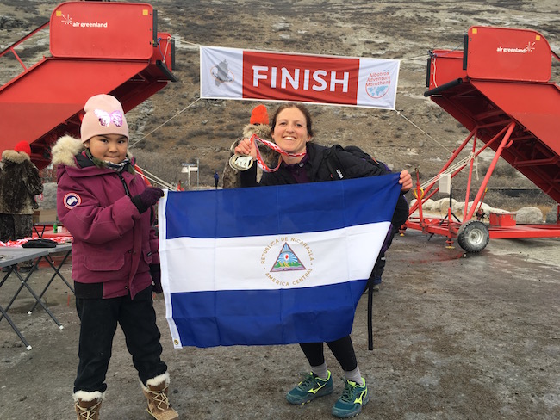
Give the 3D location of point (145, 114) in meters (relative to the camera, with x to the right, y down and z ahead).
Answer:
(-12.69, -8.96, 41.88)

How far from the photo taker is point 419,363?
13.0 feet

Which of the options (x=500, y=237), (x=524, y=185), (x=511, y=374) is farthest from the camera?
(x=524, y=185)

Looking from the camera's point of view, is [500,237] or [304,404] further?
[500,237]

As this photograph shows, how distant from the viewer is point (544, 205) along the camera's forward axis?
19656 mm

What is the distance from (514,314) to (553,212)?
11.1 meters

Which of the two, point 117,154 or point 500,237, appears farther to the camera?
point 500,237

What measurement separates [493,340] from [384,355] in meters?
1.25

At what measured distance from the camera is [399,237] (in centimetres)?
1248

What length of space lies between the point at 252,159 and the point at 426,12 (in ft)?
239

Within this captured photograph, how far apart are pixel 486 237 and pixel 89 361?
28.6ft

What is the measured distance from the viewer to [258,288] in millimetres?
2922

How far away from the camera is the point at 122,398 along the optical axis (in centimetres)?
335

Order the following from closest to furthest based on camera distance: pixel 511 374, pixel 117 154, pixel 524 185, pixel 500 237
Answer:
pixel 117 154
pixel 511 374
pixel 500 237
pixel 524 185

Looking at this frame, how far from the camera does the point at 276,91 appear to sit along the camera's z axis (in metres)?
10.2

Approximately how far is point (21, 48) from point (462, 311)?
51.6 metres

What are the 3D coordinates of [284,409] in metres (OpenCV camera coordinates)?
(0.03, 1.42, 3.17)

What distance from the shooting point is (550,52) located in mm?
9453

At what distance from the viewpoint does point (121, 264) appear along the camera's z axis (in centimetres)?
273

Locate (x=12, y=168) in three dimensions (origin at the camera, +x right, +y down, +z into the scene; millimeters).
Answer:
(-4618, -721, 7684)

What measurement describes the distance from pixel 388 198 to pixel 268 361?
6.44 ft

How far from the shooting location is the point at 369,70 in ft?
34.3

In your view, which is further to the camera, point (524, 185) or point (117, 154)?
point (524, 185)
